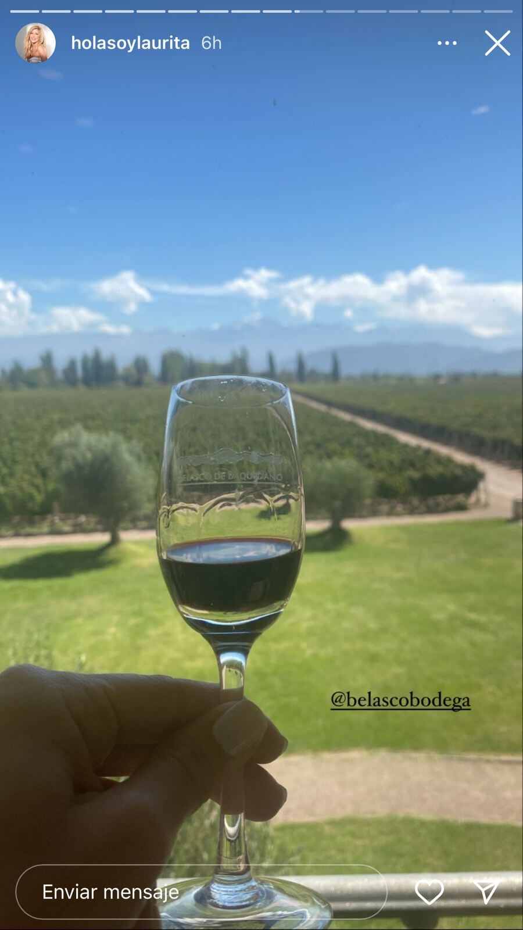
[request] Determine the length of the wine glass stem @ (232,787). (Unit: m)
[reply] about 0.078m
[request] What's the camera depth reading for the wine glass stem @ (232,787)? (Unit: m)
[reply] about 0.274m
